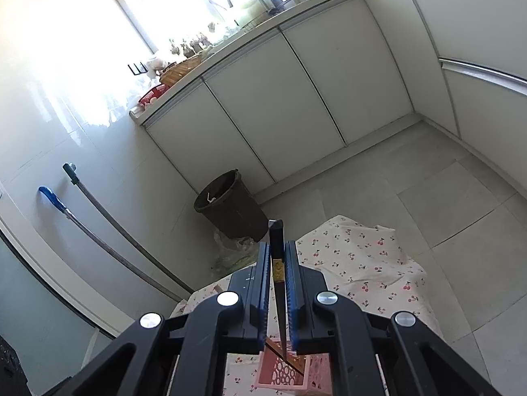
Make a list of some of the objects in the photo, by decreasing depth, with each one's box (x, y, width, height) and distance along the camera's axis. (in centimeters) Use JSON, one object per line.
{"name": "clear plastic bag", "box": [144, 50, 27, 21], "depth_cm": 139.3}
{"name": "wicker basket", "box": [160, 54, 42, 33], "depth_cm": 106.7}
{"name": "clear plastic bag", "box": [212, 229, 47, 49], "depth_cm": 106.3}
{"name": "dark trash can", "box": [194, 169, 74, 73], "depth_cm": 99.8}
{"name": "pink plastic basket", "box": [255, 347, 77, 48], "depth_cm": 27.7}

